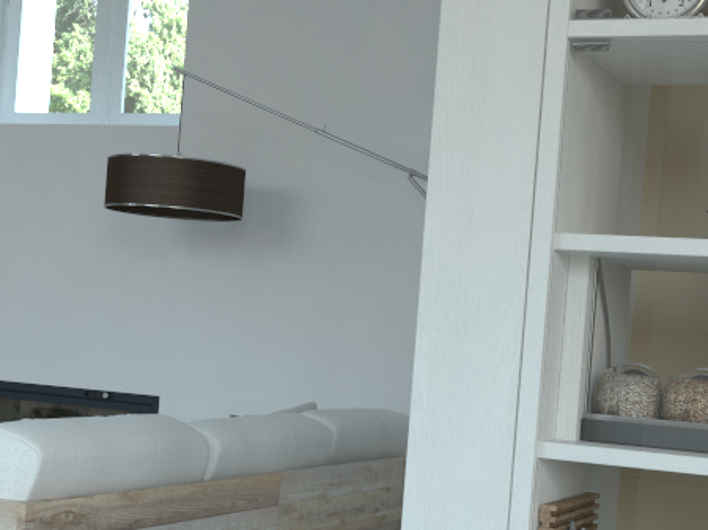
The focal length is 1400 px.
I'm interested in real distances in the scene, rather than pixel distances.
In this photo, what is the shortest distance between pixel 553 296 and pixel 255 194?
2.99 metres

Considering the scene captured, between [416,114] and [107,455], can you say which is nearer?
[107,455]

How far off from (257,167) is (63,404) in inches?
48.4

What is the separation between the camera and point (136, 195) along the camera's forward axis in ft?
15.2

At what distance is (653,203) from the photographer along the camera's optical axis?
7.28 ft

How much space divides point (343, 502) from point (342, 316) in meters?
1.01

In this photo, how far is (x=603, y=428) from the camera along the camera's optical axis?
2.22 metres

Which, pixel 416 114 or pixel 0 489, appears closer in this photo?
pixel 0 489

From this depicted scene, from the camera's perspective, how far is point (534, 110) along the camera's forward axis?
2.30m

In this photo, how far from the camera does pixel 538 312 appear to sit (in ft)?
7.44

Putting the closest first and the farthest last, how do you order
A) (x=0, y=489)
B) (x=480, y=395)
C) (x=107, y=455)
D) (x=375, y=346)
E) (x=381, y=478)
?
1. (x=480, y=395)
2. (x=0, y=489)
3. (x=107, y=455)
4. (x=381, y=478)
5. (x=375, y=346)

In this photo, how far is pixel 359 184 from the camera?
197 inches

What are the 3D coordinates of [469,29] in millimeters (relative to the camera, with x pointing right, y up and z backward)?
(193, 391, -2358)

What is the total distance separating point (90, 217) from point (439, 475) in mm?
3397

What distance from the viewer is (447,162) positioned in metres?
2.36

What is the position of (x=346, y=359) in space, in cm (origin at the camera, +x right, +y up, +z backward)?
(-2, -34, -497)

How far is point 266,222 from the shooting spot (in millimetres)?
5144

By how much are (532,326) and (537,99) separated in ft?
1.21

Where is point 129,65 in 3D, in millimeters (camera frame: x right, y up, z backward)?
(-915, 812, -5822)

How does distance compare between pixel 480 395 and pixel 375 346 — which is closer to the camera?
pixel 480 395

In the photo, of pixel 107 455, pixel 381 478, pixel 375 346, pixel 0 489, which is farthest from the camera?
pixel 375 346

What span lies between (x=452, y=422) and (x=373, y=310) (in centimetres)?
263

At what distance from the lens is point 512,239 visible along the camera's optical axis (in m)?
2.30
